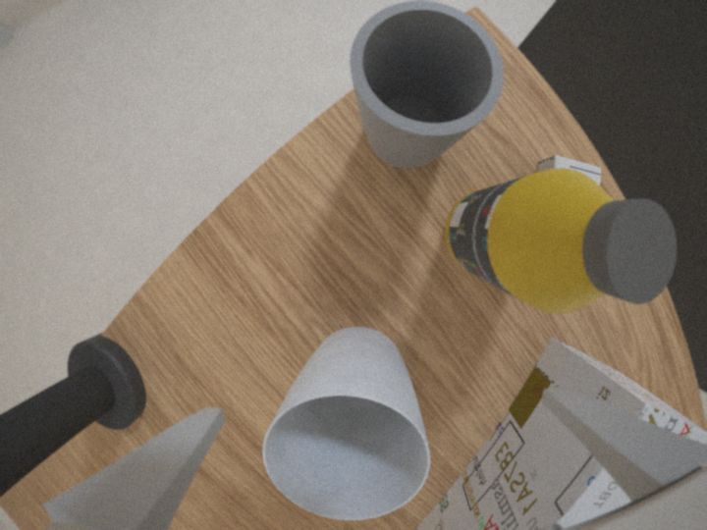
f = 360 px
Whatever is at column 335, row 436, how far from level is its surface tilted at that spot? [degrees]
87 degrees
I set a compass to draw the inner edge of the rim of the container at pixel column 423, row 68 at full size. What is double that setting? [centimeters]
5.3 cm
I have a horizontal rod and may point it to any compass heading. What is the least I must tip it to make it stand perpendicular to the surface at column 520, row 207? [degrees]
28 degrees
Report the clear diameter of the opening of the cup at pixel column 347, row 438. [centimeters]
7.4 cm
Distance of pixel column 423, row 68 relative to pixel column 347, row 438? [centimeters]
23.4 cm
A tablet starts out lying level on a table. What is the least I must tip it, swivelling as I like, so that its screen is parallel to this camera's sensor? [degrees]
8 degrees
